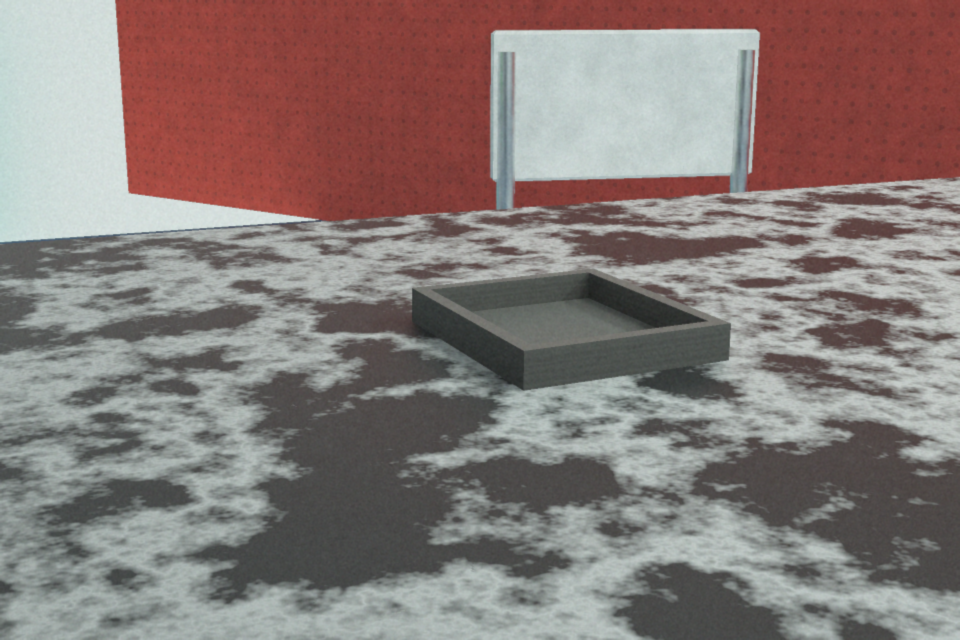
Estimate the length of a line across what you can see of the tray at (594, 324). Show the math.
Physical size ~ 10.1 cm
Opposite edges: (444, 341), (706, 313)
Size in pixels = sqrt((706 - 444)**2 + (341 - 313)**2) = 263 px
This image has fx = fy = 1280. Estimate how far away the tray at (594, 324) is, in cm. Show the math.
Depth = focal length * physical size / size in pixels = 1280 * 10.1 / 263 = 49.2 cm
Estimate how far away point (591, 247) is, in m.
0.678
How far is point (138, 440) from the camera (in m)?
0.395
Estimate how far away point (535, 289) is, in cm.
54.7
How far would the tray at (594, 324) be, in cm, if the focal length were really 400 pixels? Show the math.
Depth = focal length * physical size / size in pixels = 400 * 10.1 / 263 = 15.4 cm
